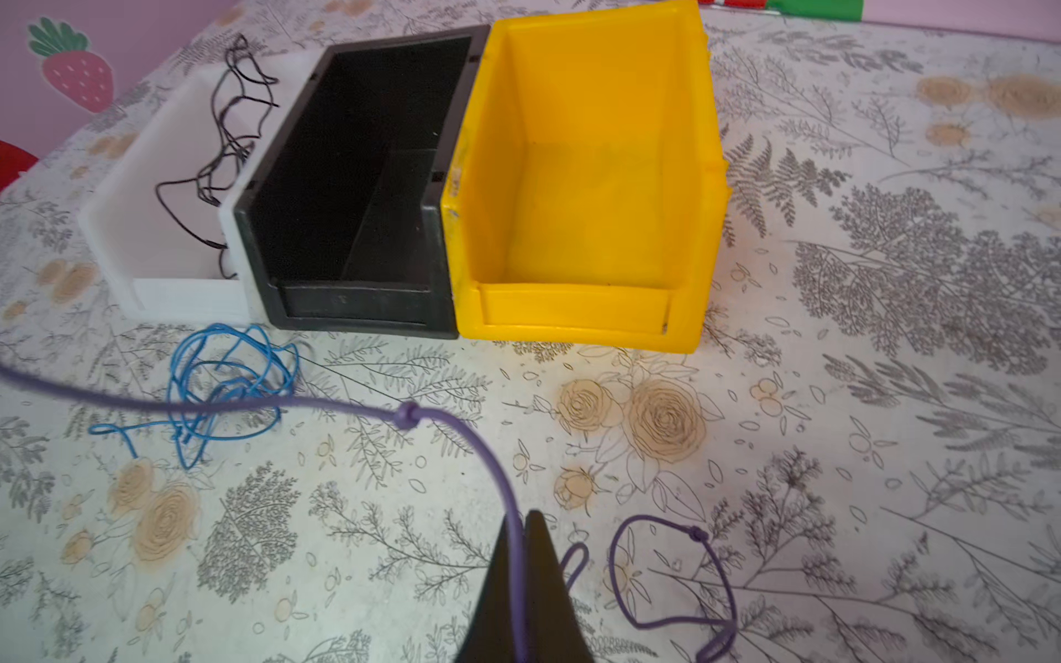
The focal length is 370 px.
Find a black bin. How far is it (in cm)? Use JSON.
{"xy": [337, 208], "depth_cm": 26.3}
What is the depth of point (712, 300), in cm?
21.2
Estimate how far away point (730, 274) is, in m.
0.217
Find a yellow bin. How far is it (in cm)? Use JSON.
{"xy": [587, 194], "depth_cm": 25.9}
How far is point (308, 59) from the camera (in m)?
0.263
